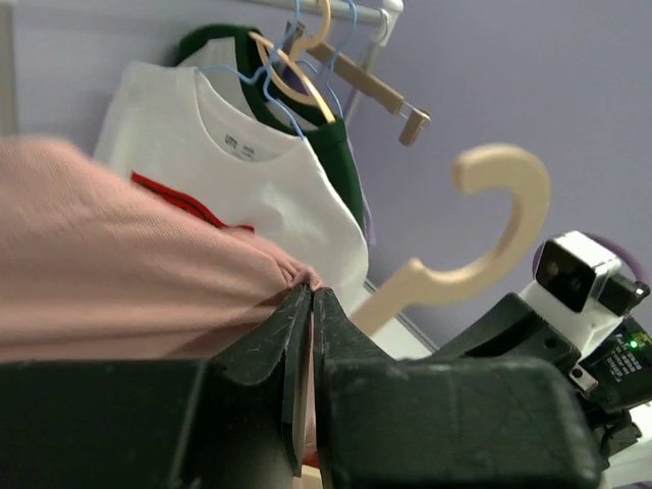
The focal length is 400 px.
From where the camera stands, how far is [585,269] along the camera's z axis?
25.0cm

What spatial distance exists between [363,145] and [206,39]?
1.314 ft

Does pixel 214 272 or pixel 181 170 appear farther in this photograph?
pixel 181 170

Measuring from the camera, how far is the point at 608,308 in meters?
0.26

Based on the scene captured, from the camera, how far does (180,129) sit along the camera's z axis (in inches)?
20.53

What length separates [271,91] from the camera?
1.739 ft

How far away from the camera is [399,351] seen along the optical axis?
0.82 meters

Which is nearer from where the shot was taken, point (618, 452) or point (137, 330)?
point (137, 330)

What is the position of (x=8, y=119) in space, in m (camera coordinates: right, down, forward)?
(-0.236, -0.096, 0.291)

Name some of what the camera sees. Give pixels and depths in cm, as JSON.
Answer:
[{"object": "pink cloth", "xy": [123, 266], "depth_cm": 15.1}]

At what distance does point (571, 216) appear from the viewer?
2.128 feet

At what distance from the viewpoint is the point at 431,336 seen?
2.962ft

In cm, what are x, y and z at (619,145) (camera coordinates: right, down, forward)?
(42.5, -15.3, 57.6)

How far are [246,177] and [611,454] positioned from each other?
0.47 metres

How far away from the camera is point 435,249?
2.746 feet

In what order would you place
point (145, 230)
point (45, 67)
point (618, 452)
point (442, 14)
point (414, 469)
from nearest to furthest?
point (414, 469), point (145, 230), point (618, 452), point (45, 67), point (442, 14)

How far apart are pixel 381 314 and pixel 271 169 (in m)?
0.34

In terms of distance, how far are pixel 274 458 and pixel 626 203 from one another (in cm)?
70.6
